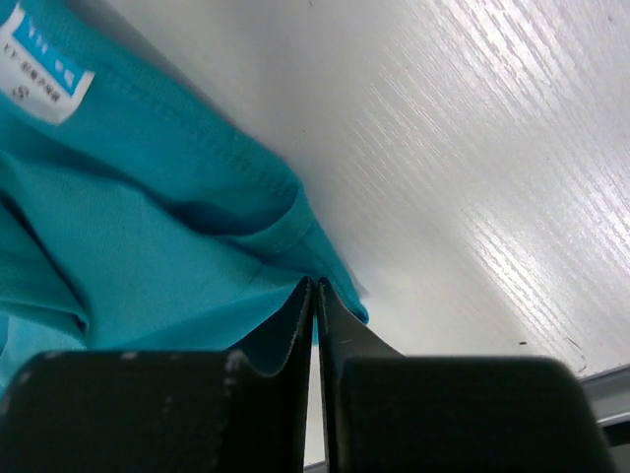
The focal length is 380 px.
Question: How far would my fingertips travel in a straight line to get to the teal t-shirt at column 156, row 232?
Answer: 6.3 centimeters.

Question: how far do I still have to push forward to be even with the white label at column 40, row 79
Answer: Approx. 2.7 centimeters.

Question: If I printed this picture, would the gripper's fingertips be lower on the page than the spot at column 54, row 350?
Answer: No.

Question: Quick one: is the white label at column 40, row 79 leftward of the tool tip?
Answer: yes

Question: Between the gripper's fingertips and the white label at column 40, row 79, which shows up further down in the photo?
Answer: The gripper's fingertips.

